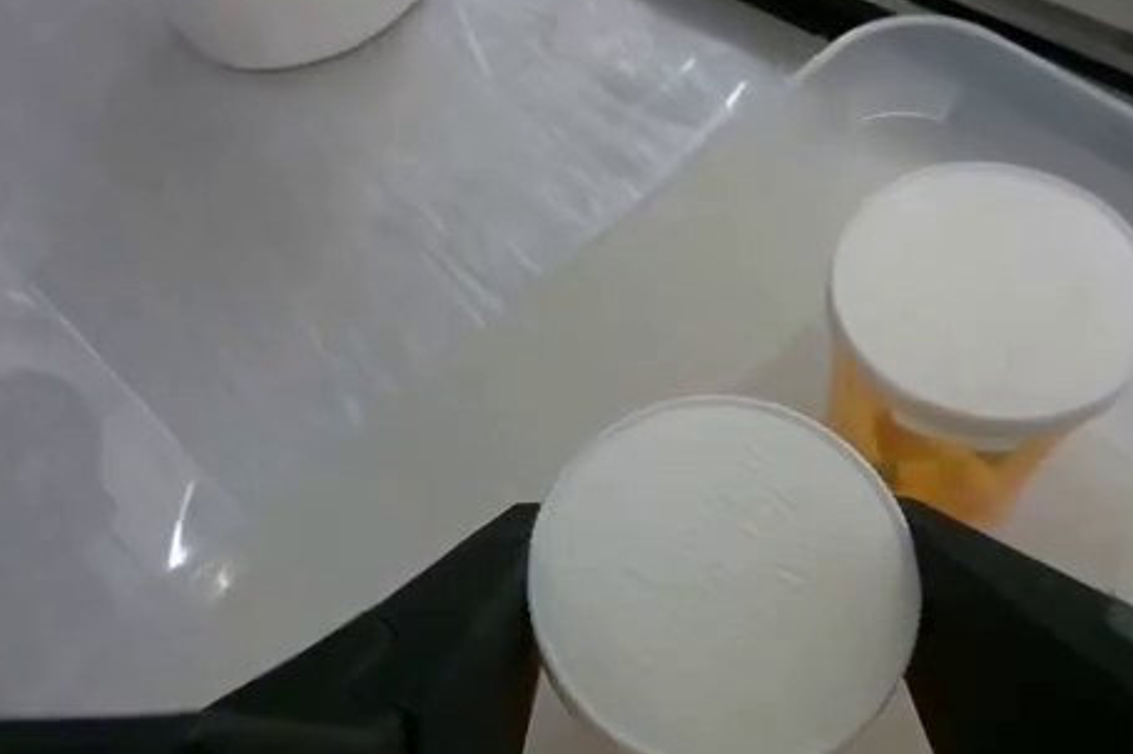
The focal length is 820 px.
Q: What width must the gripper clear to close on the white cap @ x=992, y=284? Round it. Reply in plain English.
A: Maybe 4 cm.
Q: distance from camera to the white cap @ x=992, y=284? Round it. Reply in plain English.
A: About 11 cm.
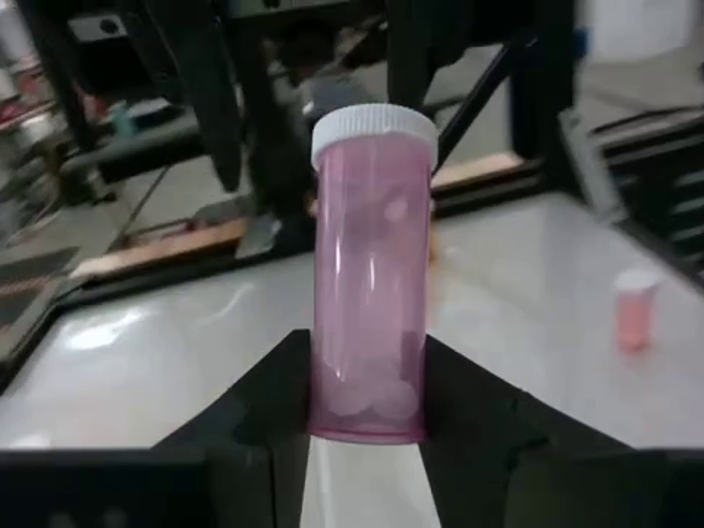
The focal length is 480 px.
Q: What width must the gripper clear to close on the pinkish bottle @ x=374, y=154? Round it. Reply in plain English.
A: Maybe 2 cm.
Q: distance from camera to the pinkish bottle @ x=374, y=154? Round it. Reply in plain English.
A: About 9 cm.
